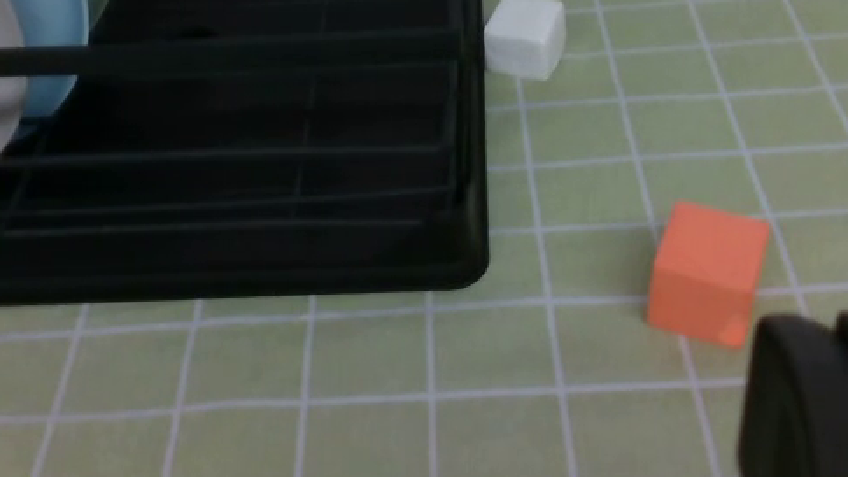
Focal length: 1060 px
The physical width of the orange cube comes out to 37 mm.
In camera coordinates, the orange cube has a depth of 395 mm.
